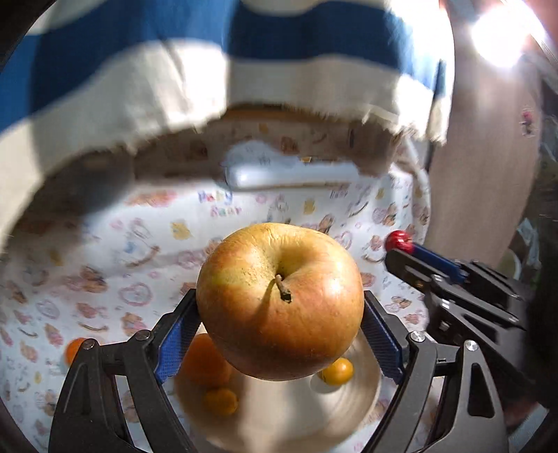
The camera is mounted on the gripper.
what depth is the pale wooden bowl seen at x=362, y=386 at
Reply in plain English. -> The camera is 150 millimeters from the pale wooden bowl seen at x=362, y=386.
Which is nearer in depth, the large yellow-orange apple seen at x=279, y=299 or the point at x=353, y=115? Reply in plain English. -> I'd say the large yellow-orange apple seen at x=279, y=299.
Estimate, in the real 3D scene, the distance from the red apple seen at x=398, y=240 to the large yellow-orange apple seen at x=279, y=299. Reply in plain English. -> 116 millimeters
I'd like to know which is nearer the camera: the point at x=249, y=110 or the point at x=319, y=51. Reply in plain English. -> The closer one is the point at x=319, y=51.
